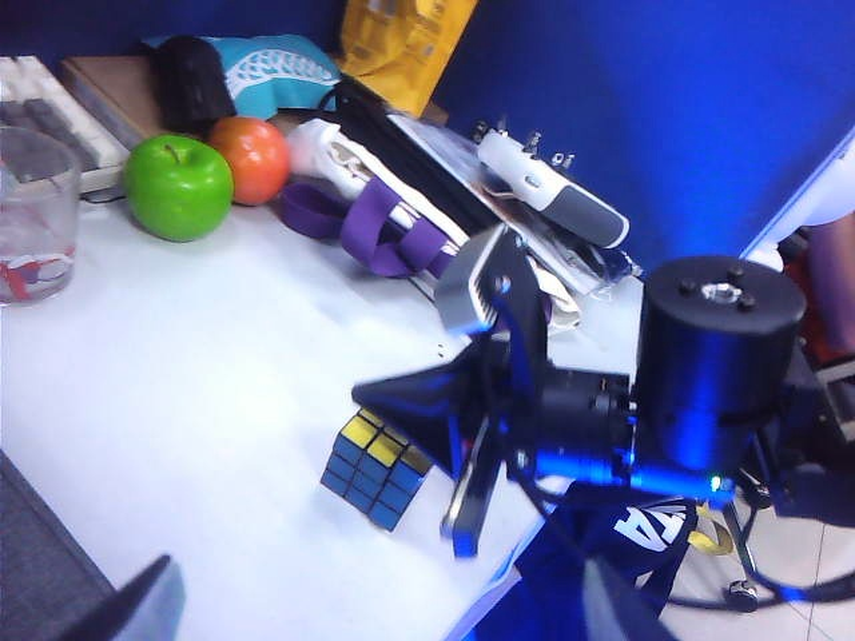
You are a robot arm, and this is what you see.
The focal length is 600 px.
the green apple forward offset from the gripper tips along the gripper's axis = 15 inches
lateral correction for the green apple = left
